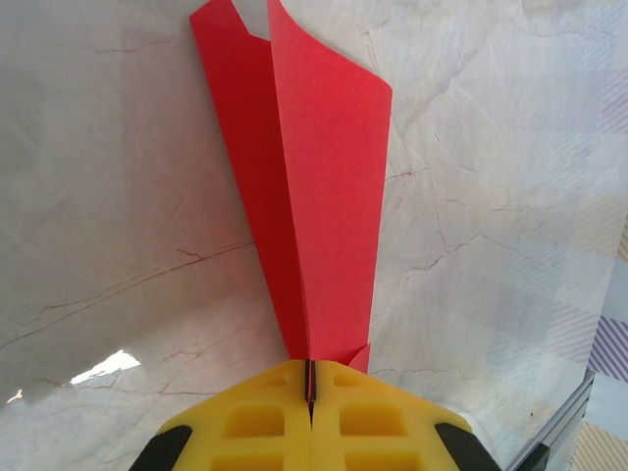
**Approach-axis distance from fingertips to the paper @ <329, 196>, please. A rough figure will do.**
~6 centimeters.

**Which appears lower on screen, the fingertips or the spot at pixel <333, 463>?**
The spot at pixel <333, 463>.

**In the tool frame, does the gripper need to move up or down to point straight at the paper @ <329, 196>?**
Up.

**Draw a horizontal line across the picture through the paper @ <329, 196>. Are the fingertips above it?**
No.

